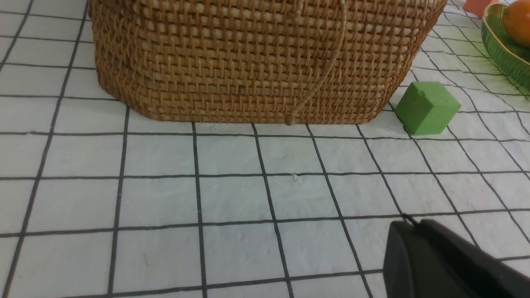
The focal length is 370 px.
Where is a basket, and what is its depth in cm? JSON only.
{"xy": [256, 62], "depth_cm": 27.4}
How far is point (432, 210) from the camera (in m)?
0.300
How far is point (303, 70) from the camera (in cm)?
28.6
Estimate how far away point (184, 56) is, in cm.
26.1
